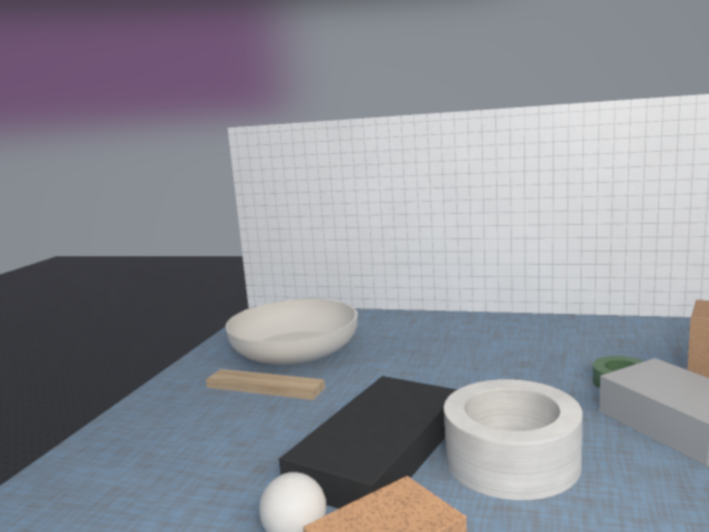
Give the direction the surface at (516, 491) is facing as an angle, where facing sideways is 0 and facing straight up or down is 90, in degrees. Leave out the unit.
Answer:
0
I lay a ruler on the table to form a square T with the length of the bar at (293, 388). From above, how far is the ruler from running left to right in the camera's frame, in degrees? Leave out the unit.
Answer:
67
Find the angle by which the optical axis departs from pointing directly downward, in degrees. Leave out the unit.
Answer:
76
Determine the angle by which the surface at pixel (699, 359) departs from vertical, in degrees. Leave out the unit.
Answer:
0
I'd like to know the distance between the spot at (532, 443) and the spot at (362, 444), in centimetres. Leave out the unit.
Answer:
13
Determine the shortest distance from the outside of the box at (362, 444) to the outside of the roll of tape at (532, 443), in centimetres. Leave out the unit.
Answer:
1
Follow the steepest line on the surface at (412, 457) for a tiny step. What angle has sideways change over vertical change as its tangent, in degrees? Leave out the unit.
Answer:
0
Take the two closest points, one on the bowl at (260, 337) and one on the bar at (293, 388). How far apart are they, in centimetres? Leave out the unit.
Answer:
2
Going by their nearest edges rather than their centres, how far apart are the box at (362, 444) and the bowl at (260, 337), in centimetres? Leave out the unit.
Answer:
11
